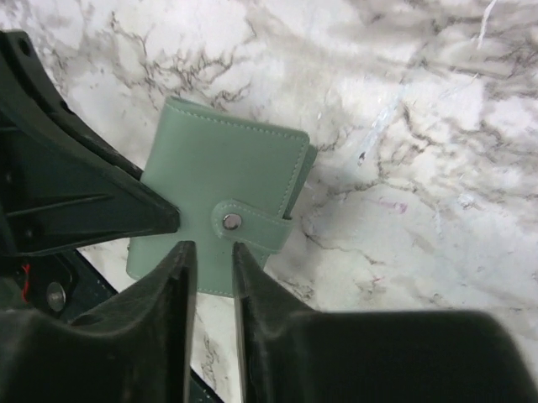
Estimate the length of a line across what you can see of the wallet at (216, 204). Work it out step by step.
Actual size: about 7.7 cm
Edges: (147, 186), (292, 224)
Size in the image = sqrt((292 - 147)^2 + (224 - 186)^2) = 150 px
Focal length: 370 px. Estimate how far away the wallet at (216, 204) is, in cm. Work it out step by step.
Depth = focal length * actual size / size in the image = 370 * 7.7 / 150 = 19.0 cm
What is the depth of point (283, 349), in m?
0.043
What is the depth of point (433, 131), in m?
0.207
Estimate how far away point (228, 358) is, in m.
0.278
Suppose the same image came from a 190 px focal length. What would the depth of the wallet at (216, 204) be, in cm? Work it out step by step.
Depth = focal length * actual size / size in the image = 190 * 7.7 / 150 = 9.8 cm
